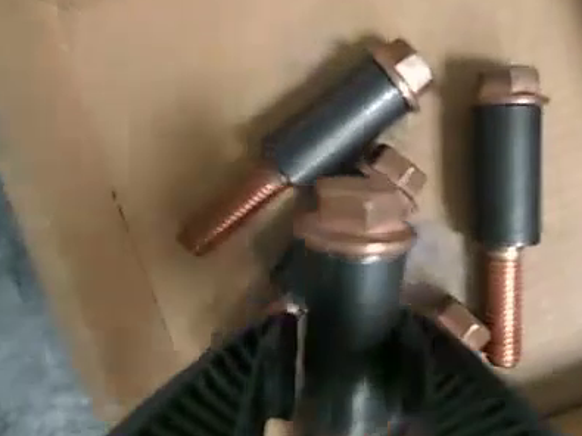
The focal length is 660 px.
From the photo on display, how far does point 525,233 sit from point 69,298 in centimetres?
11.1

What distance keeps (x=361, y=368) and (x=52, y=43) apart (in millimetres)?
126

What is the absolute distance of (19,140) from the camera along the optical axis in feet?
0.503

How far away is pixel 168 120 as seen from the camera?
0.191 meters

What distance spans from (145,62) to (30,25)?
3.0cm

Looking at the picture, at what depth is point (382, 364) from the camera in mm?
121

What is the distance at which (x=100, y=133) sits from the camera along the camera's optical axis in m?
0.192

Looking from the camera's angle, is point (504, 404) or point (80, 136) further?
point (80, 136)

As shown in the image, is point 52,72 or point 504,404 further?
point 52,72

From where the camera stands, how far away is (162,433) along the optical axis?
0.094m

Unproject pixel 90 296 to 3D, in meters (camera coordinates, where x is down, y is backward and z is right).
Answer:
(0.018, -0.158, -0.046)

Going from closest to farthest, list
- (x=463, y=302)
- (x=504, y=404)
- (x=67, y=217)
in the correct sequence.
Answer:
(x=504, y=404), (x=67, y=217), (x=463, y=302)

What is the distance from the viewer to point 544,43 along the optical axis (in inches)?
7.14

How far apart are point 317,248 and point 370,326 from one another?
0.67 inches

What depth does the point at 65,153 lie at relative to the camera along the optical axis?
172 millimetres

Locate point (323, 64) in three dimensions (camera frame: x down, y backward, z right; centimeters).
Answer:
(-4.3, -18.7, 0.9)

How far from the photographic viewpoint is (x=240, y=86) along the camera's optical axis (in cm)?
18.9

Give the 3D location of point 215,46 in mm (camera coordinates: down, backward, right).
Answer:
(-48, -190, -21)

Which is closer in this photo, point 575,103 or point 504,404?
point 504,404

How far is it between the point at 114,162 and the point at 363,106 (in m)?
0.072

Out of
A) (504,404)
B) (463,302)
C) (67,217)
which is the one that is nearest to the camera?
(504,404)

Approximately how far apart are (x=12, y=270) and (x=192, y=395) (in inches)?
4.43

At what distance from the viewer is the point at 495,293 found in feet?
0.569
